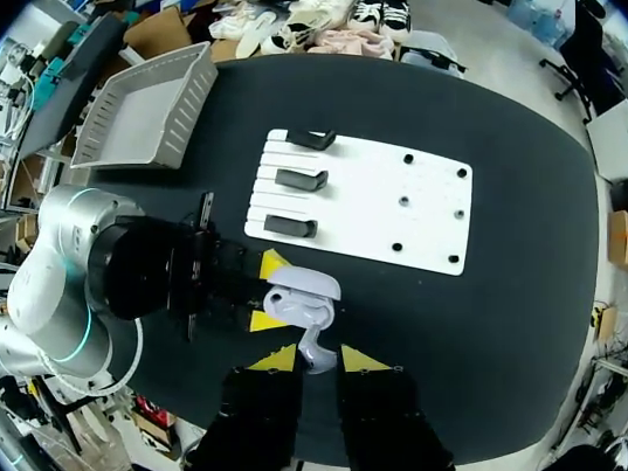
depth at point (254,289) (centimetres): 18.4
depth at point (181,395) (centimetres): 32.7
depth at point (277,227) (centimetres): 29.4
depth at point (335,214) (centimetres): 31.2
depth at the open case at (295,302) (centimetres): 16.2
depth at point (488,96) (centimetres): 30.6
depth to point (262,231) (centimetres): 32.4
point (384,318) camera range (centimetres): 29.8
